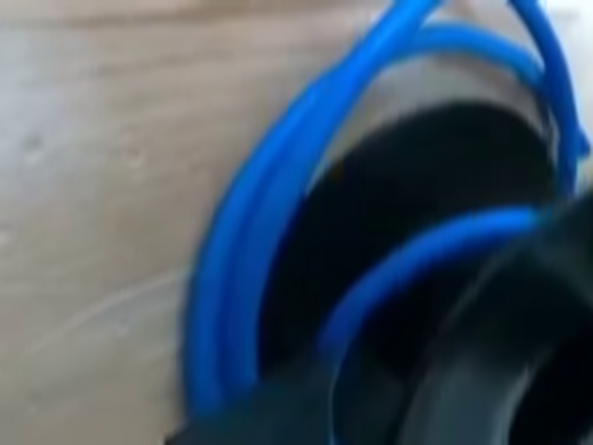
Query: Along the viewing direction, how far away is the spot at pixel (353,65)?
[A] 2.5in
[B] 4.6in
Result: [B] 4.6in
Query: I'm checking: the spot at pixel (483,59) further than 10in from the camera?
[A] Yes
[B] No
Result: [B] No
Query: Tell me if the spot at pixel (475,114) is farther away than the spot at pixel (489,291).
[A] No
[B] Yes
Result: [B] Yes
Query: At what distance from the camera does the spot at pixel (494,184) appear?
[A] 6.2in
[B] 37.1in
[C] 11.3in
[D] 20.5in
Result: [A] 6.2in
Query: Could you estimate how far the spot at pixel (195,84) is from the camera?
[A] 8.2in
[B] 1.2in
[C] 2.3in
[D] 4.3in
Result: [D] 4.3in
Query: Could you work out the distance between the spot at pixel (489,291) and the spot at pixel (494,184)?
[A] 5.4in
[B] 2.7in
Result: [B] 2.7in
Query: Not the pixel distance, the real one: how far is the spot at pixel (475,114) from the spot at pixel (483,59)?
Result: 0.5in
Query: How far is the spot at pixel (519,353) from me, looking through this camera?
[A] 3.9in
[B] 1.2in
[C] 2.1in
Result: [A] 3.9in
